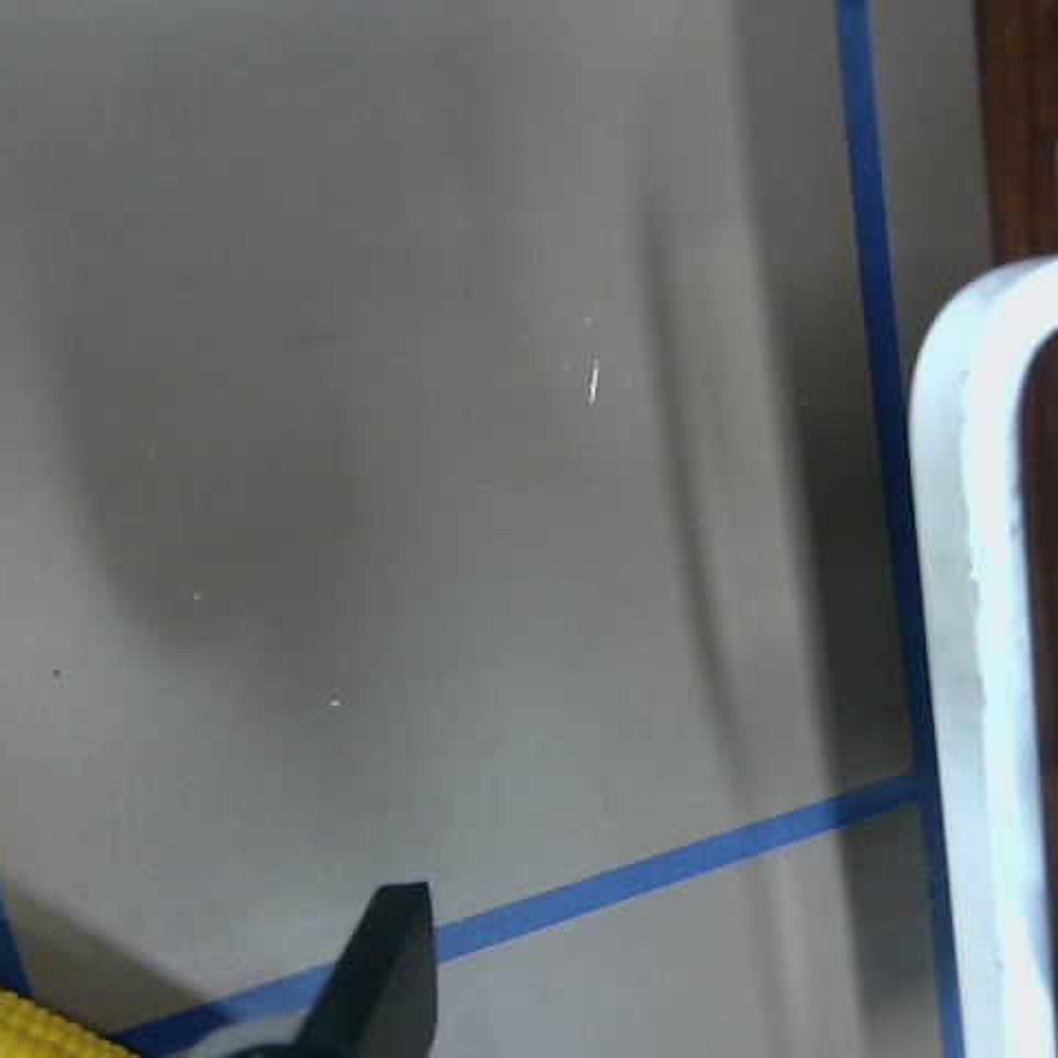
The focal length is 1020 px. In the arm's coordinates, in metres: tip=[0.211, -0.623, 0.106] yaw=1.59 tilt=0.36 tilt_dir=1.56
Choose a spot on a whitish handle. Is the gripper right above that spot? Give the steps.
Whitish handle: at (975, 638)
Spot straight below the gripper: (554, 707)
Error right in the picture: about 0.016 m
Error up in the picture: about 0.048 m
Picture right, in the arm's axes = (cos(yaw), sin(yaw)) = (cos(1.59), sin(1.59)) = (-0.019, 1.000)
Picture up, in the arm's axes = (-sin(yaw), cos(yaw)) = (-1.000, -0.019)
Move = error right * picture right + error up * picture up = 0.016 * (-0.019, 1.000) + 0.048 * (-1.000, -0.019) = (-0.048, 0.015) m
New position = tip + move = (0.211, -0.623) + (-0.048, 0.015) = (0.163, -0.608) m
Distance to move = sqrt((-0.048)^2 + 0.015^2) = 0.050 m
Lined up (within 0.02 m)? 0.050 >= 0.02, so no
